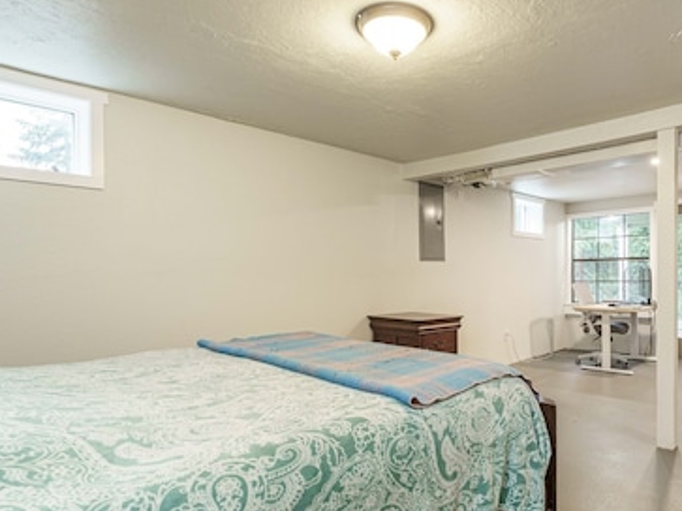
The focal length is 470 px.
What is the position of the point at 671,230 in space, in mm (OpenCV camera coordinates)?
(2215, -173, 2762)

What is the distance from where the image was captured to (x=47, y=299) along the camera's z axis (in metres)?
2.96

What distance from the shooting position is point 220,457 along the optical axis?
43.6 inches

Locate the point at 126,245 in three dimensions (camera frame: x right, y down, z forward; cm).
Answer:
(-128, -5, 322)

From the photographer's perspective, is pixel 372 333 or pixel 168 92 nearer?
pixel 168 92

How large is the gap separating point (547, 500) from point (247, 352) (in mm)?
1571

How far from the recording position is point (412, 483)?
132cm

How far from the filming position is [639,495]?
2.15 meters

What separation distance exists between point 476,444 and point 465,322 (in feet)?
12.4

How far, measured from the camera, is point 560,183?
17.1 ft

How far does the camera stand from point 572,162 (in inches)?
143

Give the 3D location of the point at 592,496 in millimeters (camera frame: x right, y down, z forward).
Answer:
(1345, 1286, 2196)

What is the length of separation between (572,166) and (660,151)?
85 cm

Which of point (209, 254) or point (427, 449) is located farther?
point (209, 254)

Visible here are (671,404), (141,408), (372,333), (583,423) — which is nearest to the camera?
(141,408)

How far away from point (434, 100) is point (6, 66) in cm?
236

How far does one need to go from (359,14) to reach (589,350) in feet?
20.1

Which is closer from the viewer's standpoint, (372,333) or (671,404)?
(671,404)

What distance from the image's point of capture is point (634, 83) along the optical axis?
2527mm

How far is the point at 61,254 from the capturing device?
9.89 ft

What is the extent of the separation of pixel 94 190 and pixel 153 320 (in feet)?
2.80

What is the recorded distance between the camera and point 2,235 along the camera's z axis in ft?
9.44

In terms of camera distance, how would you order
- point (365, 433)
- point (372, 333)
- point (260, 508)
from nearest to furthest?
1. point (260, 508)
2. point (365, 433)
3. point (372, 333)
